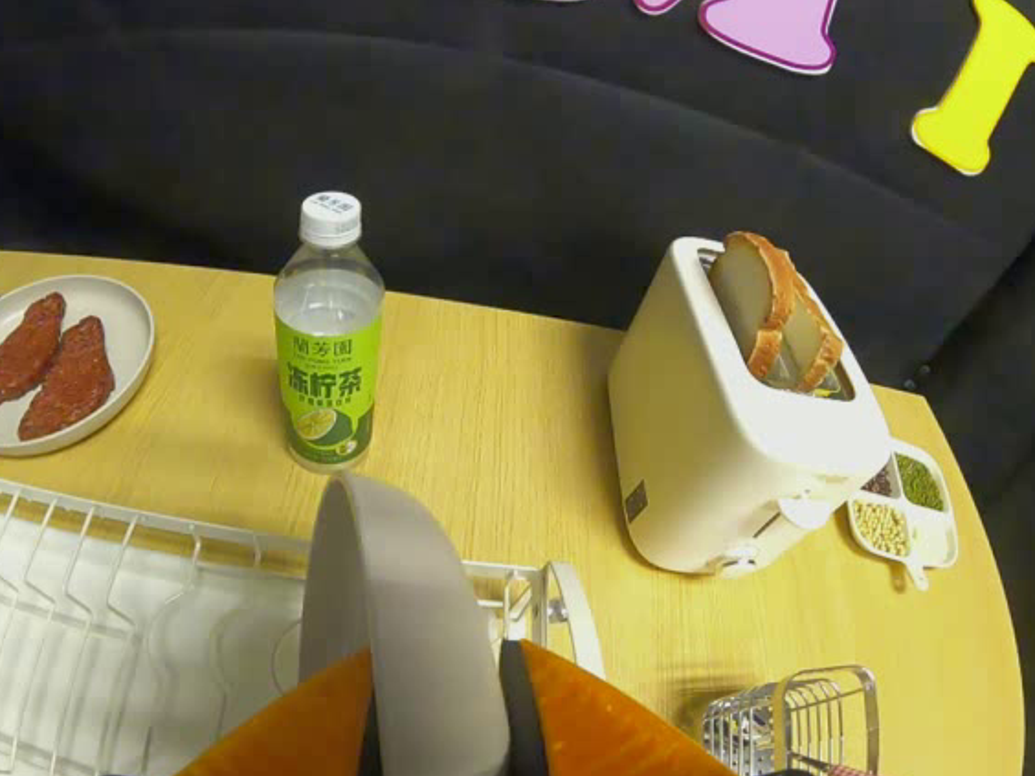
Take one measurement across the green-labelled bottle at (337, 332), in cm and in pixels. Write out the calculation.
Physical span ≈ 5.9 cm
Opposite edges: (274, 332), (380, 332)
Span in the image = 380 - 274 = 106 px
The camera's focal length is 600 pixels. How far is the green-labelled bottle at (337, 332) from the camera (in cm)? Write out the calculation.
Depth = focal length * physical span / span in the image = 600 * 5.9 / 106 = 33.4 cm
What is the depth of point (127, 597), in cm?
30.9
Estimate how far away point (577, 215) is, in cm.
55.5
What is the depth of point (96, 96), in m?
0.407
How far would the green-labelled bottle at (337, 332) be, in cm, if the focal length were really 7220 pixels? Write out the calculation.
Depth = focal length * physical span / span in the image = 7220 * 5.9 / 106 = 401.9 cm
